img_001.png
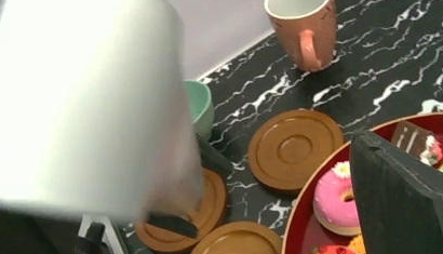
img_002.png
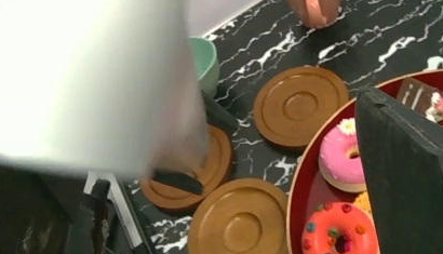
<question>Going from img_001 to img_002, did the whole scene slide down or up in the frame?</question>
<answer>up</answer>
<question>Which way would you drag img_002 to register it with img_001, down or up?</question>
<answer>down</answer>
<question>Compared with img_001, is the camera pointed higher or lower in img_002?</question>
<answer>lower</answer>
